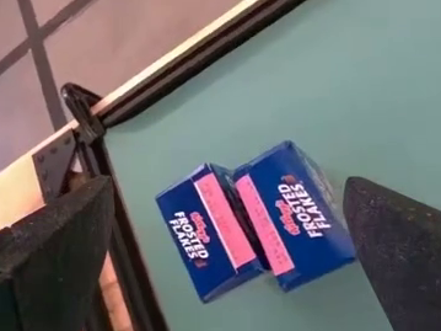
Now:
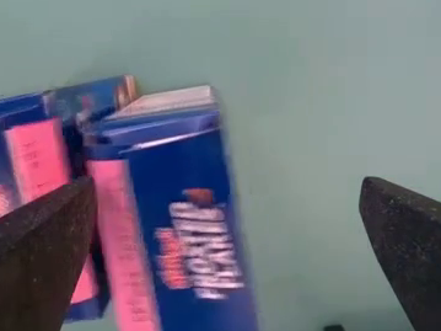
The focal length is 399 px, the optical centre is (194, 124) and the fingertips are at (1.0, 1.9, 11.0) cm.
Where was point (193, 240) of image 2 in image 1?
[295, 203]
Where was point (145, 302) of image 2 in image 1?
[280, 249]
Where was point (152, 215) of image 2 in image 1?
[270, 196]
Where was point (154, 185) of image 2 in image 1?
[265, 179]
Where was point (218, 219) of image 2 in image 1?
[301, 189]
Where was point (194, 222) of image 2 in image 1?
[292, 193]
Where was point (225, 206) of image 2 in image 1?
[303, 182]
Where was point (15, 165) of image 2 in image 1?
[202, 198]
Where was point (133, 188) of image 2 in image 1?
[254, 185]
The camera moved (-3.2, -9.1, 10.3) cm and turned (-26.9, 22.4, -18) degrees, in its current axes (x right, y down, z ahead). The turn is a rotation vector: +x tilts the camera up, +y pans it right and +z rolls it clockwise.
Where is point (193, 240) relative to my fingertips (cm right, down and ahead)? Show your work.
In image 1: (295, 203)
Lens distortion: small
With the camera's turn undone = (295, 203) rotated by (26.9, -22.4, 18) degrees = (137, 15)
Disparity in y = 15 − 240 = -225 px
Pixels from centre = 15 − 124 = -109 px
Depth = (focal length × move down − pixels from centre × move ahead) / disparity = (399 × (-9.1) − (-109) × 10.3) / (-225) = (-3630.9 − (-1122.7)) / (-225) = -2508.2 / (-225) = 11.1 cm
Right of the camera = (x − centre x) × depth / focal length = (193 − 194) × 11.1 / 399 = 0.0 cm
Down from the camera = (y − centre y) × depth / focal length = (240 − 124) × 11.1 / 399 = 3.2 cm
Offset = (right, down, depth) − fingertips = (0.0, 3.2, 11.1) − (1.0, 1.9, 11.0) = (-1.0, 1.3, 0.1) cm
Would the fingertips close on that exact spot? maybe
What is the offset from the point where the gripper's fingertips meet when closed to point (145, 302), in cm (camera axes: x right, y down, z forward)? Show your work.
In image 1: (280, 249)
Lens distortion: small
With the camera's turn undone = (280, 249) rotated by (26.9, -22.4, 18) degrees = (109, 53)
Disparity in y = 53 − 302 = -249 px
Pixels from centre = 53 − 124 = -71 px
Depth = (focal length × move down − pixels from centre × move ahead) / disparity = (399 × (-9.1) − (-71) × 10.3) / (-249) = (-3630.9 − (-731.3)) / (-249) = -2899.6 / (-249) = 11.6 cm
Right of the camera = (x − centre x) × depth / focal length = (145 − 194) × 11.6 / 399 = -1.4 cm
Down from the camera = (y − centre y) × depth / focal length = (302 − 124) × 11.6 / 399 = 5.2 cm
Offset = (right, down, depth) − fingertips = (-1.4, 5.2, 11.6) − (1.0, 1.9, 11.0) = (-2.4, 3.3, 0.6) cm
Would the fingertips close on that exact spot? no
